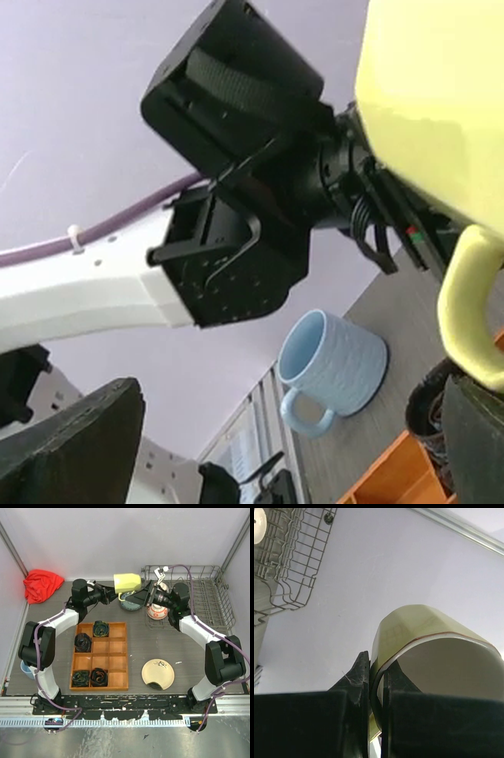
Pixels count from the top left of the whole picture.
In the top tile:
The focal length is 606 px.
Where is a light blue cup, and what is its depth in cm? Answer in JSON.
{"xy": [329, 370], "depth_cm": 64.1}
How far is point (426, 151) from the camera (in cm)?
12.8
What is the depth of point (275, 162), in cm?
30.7
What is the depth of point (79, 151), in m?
0.713
